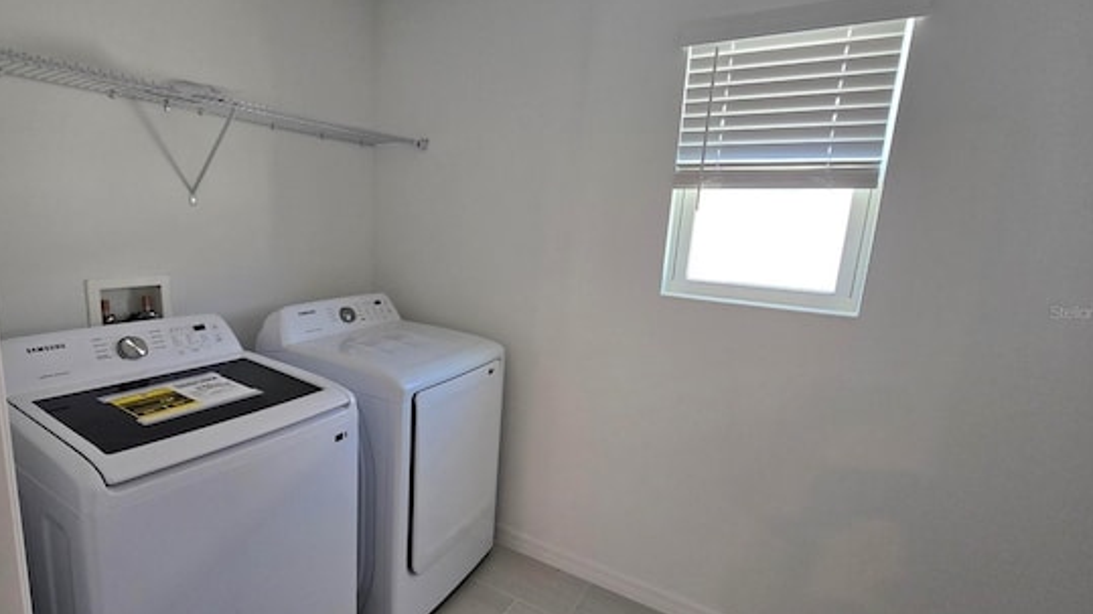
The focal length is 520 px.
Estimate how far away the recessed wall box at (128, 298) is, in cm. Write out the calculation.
Opposite edges: (86, 302), (170, 297)
Real span ≈ 26.8 cm
Span in pixels = sqrt((170 - 86)^2 + (302 - 297)^2) = 84 px
Distance from the camera = focal length * real span / span in pixels = 520 * 26.8 / 84 = 165.9 cm
